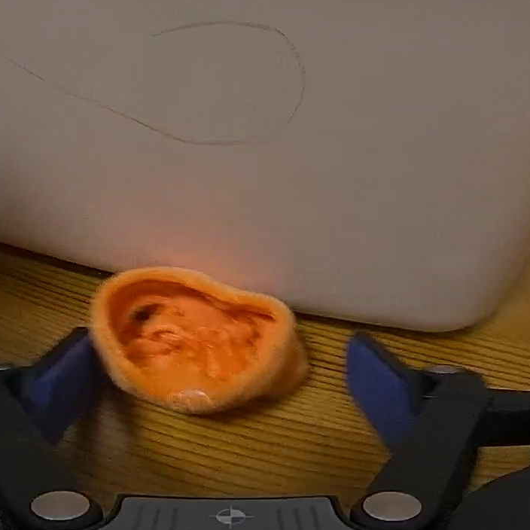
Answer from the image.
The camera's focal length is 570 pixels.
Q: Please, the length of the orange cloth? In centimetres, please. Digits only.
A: 6.3
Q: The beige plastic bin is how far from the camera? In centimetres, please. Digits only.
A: 12.1
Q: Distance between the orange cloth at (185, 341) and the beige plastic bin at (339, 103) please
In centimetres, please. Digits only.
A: 7.5
